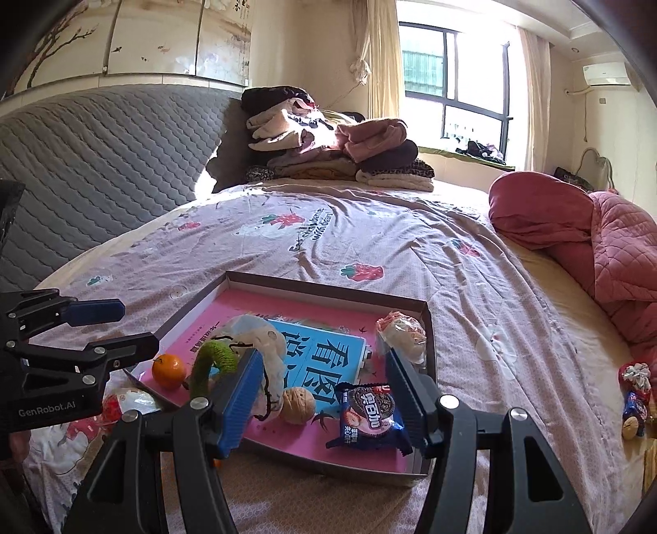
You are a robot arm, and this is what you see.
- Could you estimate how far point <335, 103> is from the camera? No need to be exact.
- 213 cm
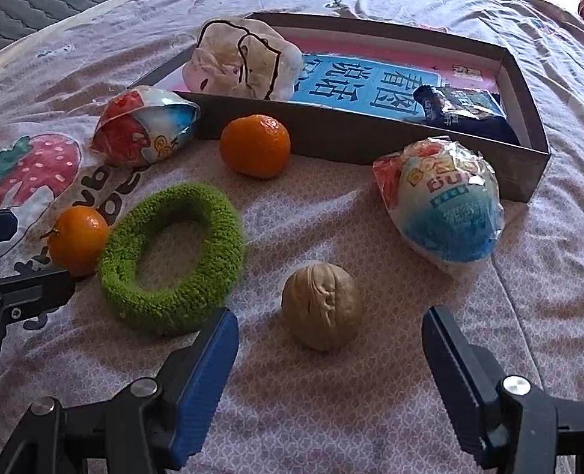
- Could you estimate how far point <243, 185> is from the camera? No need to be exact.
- 21 cm
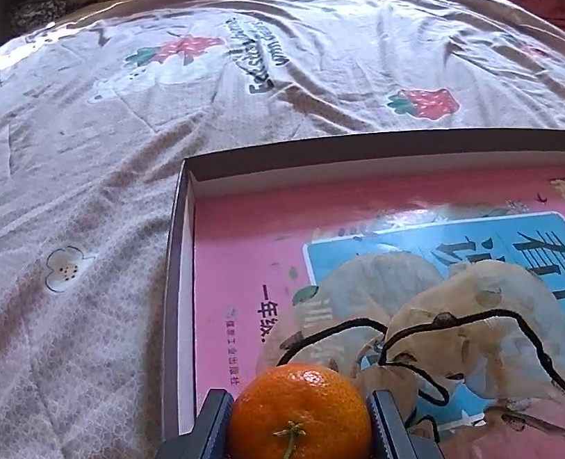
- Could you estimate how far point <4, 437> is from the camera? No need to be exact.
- 14 cm
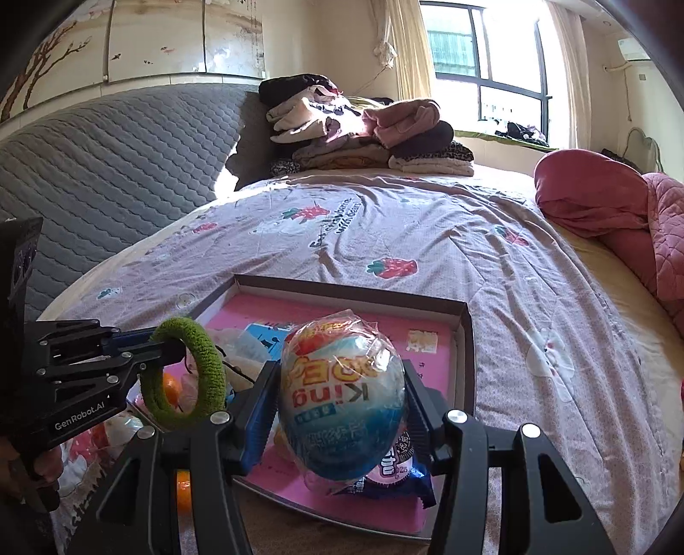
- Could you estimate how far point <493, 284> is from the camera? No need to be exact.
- 32 cm
